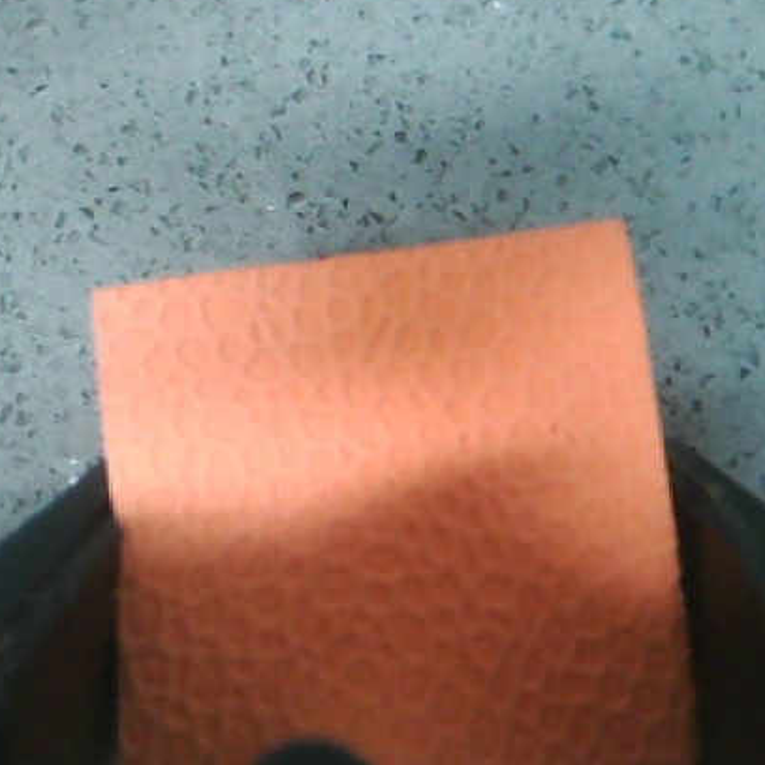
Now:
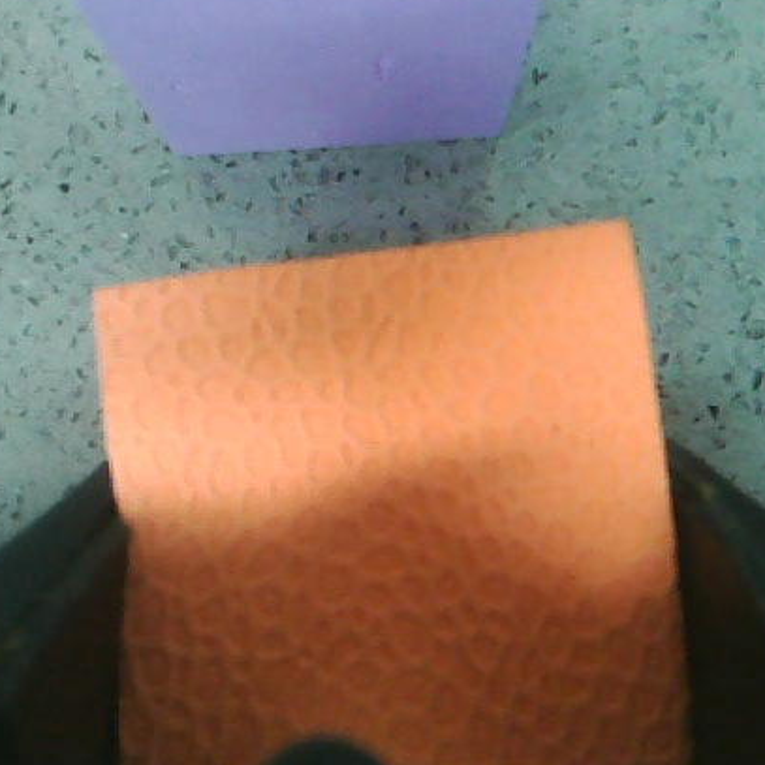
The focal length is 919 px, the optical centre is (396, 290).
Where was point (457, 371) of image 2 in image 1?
moved
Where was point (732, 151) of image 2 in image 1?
[24, 185]
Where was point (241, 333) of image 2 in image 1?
moved
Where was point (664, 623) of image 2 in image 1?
moved
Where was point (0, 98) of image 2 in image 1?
out of view
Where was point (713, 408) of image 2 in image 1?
out of view
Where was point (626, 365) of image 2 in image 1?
moved
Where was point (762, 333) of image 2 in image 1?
[20, 367]
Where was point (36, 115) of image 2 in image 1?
out of view
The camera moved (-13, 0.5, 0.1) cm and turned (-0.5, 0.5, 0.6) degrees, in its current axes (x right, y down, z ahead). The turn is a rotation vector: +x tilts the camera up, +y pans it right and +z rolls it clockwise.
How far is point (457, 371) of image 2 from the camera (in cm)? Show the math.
Match in image 1: it moved, so can't triangulate
Estimated depth: about 9.7 cm
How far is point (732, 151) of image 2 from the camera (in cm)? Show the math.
Match in image 1: (24, 185)
Lens distortion: small
With the camera's turn undone = (24, 185) rotated by (0.5, -0.5, -0.6) degrees = (13, 180)
Shift in x = 13 - 732 = -719 px
Pixels from centre = 13 - 396 = -383 px
Depth = (focal length * move right - pixels from centre * move ahead) / shift = (919 * (-13) - (-383) * 0.1) / (-719) = (-11947 - (-38.3)) / (-719) = -11908.7 / (-719) = 16.6 cm
